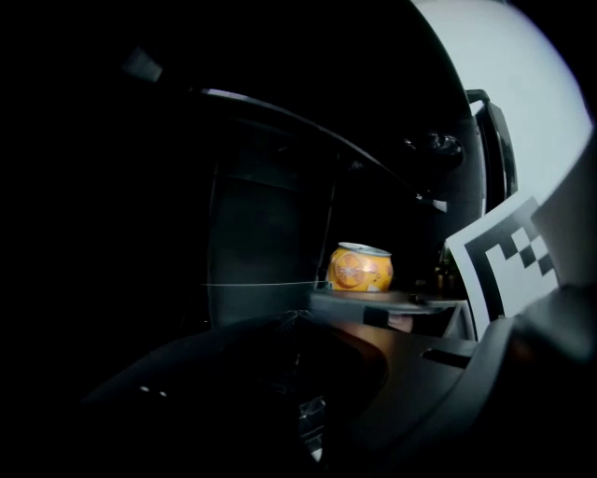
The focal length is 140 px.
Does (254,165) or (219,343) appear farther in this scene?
(254,165)

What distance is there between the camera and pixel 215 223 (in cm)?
24.8

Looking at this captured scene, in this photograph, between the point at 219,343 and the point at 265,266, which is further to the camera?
the point at 265,266

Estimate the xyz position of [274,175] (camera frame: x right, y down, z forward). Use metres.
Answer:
(-0.054, -0.140, 0.286)

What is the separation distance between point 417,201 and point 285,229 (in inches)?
10.33

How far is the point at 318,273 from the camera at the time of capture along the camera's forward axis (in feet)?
1.276

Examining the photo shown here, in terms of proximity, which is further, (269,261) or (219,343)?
(269,261)

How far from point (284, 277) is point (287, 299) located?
56 mm

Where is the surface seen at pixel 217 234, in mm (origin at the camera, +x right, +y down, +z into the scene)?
(-161, -10, 253)

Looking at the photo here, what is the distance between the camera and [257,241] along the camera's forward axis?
11.65 inches

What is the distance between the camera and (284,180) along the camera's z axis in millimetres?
298

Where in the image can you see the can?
(361, 268)

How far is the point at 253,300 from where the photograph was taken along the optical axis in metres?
0.293

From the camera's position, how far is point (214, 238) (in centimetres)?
25.1

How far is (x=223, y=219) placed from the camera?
10.01 inches

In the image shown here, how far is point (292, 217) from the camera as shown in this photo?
324mm

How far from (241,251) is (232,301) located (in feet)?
0.357

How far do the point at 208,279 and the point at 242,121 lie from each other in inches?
13.07
